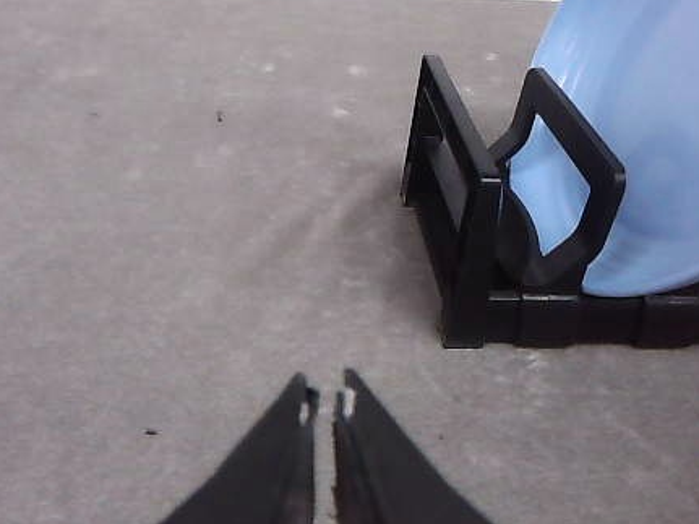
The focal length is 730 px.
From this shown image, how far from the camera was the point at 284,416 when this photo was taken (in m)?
0.11

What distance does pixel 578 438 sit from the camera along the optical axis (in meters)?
0.27

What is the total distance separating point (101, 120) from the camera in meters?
0.44

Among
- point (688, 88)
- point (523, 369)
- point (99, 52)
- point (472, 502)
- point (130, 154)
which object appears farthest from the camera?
point (99, 52)

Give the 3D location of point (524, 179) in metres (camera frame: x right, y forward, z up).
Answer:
(0.088, 0.374, 0.042)

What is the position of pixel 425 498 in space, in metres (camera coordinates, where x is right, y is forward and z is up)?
(0.009, 0.086, -0.027)

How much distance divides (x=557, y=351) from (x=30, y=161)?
28.6cm

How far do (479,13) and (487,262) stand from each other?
452 millimetres

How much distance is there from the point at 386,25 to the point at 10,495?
0.50 metres

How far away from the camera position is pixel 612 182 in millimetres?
273

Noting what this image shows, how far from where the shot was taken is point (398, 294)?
32.8 cm

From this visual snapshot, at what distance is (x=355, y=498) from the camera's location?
0.09m

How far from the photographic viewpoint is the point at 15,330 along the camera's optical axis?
0.946 feet

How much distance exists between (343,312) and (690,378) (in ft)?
0.46

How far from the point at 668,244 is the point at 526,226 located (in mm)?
59

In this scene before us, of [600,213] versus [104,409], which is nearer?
[104,409]

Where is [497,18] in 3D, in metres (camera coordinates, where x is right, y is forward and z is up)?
(0.133, 0.656, 0.219)

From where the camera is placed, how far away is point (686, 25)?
13.00 inches

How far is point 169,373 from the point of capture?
0.909ft

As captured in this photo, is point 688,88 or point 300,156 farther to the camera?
point 300,156

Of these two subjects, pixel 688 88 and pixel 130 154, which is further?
pixel 130 154

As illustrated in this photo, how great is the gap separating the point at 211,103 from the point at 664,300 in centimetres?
29.8

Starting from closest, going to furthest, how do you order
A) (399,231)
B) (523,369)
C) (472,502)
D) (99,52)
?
(472,502) → (523,369) → (399,231) → (99,52)
